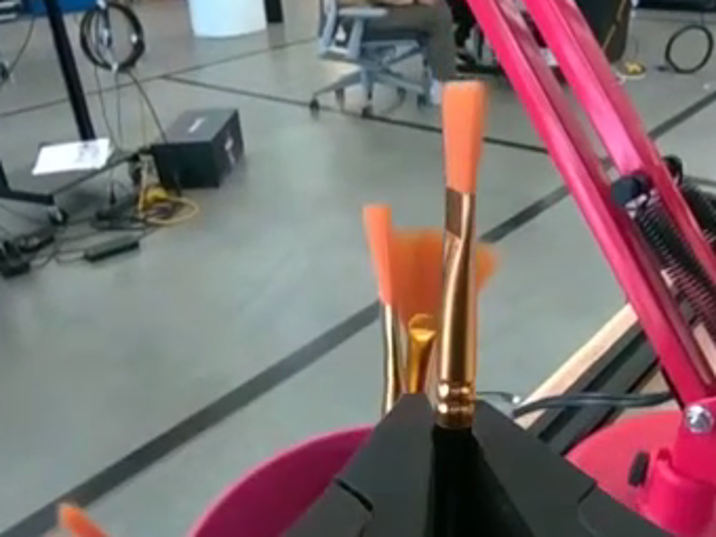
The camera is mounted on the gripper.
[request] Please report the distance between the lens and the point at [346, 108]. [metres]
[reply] 3.928 m.
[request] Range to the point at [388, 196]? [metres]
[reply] 2.794 m.
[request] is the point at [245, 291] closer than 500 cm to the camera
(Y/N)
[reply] Y.
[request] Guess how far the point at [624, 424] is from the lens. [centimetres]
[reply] 28.1 cm.
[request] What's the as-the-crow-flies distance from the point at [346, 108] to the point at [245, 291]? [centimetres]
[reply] 200.7 cm.
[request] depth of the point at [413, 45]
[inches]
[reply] 147.9 in.
